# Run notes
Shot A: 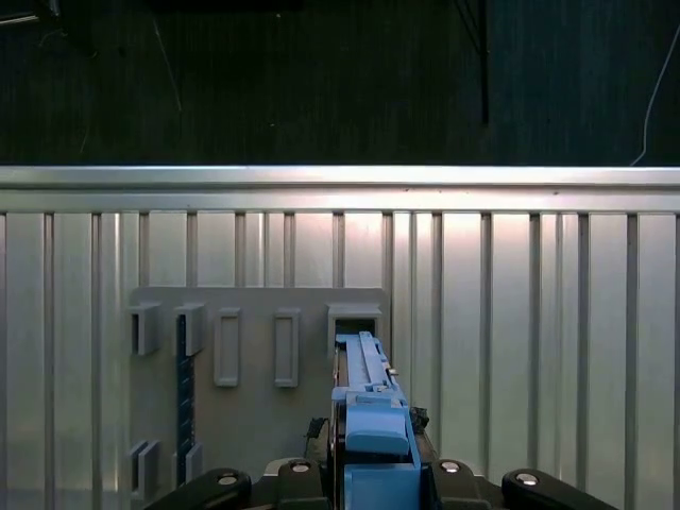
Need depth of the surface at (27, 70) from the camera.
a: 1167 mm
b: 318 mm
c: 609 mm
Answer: a
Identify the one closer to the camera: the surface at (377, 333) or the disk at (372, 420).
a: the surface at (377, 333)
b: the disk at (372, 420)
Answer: b
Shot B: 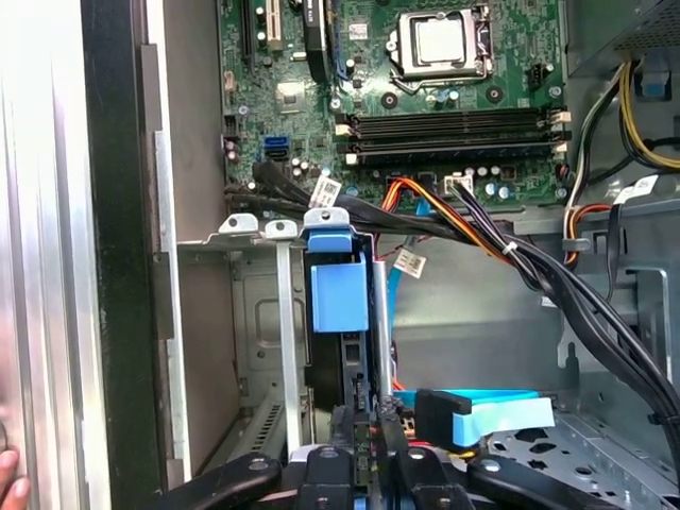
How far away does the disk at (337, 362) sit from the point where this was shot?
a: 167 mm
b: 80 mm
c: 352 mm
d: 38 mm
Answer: a
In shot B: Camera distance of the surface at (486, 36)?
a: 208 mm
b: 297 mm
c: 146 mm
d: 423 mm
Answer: b
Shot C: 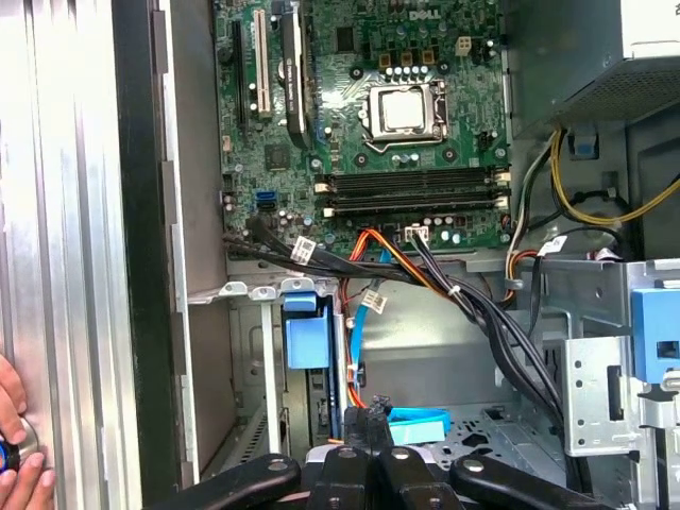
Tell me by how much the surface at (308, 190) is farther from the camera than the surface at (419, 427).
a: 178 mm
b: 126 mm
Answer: a
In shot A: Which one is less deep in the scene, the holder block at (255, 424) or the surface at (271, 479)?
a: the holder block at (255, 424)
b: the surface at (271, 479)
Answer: b
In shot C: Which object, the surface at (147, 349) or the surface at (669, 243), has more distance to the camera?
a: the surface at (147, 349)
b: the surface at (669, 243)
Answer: b
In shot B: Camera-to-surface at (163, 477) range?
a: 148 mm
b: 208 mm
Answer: a
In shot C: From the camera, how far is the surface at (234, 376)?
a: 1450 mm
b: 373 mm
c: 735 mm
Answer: b
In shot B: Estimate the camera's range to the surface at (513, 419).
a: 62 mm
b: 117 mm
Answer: b
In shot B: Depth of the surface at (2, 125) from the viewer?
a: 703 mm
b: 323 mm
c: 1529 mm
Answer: b
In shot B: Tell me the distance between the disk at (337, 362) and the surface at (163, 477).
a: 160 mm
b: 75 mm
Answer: b
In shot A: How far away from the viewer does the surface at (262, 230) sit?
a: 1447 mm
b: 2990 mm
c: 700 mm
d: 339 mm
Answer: d
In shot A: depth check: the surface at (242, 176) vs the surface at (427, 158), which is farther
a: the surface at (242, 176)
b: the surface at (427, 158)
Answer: b
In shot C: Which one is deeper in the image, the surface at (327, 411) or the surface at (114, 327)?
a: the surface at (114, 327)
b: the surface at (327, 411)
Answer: a
